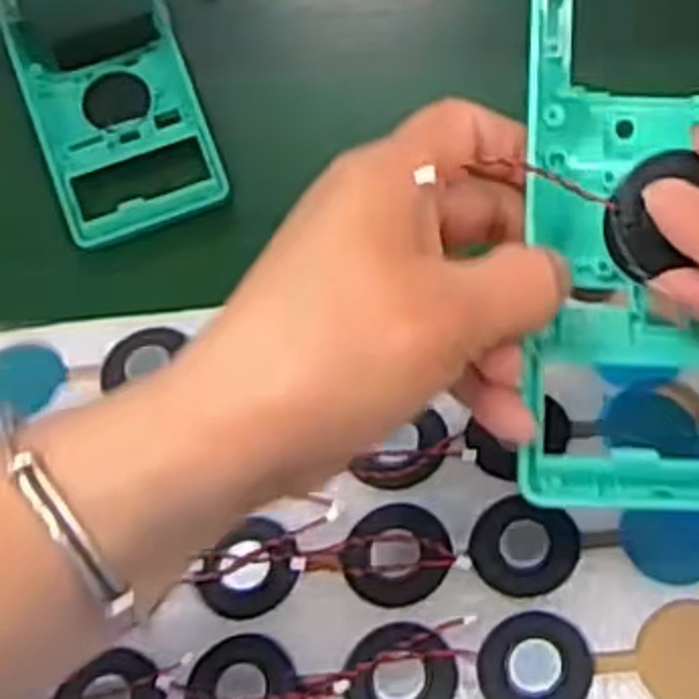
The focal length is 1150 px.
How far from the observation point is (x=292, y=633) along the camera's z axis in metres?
0.366

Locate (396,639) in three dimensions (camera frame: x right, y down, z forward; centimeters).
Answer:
(1.5, 9.0, 35.7)

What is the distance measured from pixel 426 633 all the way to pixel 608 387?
0.102 meters

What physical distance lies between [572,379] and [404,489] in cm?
6.7

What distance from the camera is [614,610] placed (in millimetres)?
349

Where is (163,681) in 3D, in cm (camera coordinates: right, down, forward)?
(-5.6, 10.2, 36.6)

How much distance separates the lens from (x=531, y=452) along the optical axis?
1.012 ft

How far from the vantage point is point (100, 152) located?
0.629 meters

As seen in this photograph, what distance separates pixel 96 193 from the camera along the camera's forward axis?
63.5cm

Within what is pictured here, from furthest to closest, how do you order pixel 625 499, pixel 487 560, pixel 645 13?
pixel 645 13, pixel 487 560, pixel 625 499

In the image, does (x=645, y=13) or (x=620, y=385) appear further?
(x=645, y=13)

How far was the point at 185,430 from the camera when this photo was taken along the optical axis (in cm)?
25.6

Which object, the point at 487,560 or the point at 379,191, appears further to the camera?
the point at 487,560

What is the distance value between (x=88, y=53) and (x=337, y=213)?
479mm

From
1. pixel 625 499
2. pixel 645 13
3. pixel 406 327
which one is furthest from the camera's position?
pixel 645 13

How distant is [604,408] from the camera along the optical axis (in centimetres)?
38.2

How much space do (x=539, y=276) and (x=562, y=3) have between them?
115mm

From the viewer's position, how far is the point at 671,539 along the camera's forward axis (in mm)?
354

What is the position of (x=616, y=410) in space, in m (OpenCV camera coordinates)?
(0.091, 0.021, 0.382)

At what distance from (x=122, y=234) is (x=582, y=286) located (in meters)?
0.340

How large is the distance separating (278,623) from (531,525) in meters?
0.085

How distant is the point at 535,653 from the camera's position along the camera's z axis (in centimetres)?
34.5
